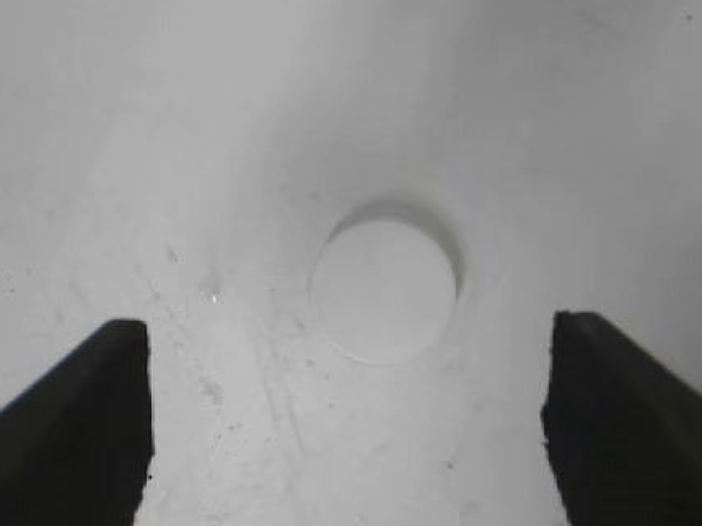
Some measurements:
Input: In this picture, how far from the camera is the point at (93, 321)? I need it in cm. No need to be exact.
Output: about 23 cm
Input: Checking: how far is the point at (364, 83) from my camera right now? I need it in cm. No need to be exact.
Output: about 21 cm
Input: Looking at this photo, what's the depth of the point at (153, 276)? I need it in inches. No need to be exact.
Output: about 9 in
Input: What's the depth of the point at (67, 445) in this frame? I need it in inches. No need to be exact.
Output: about 4 in
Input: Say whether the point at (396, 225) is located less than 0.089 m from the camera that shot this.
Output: no
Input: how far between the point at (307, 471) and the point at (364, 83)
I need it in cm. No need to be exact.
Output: about 11 cm
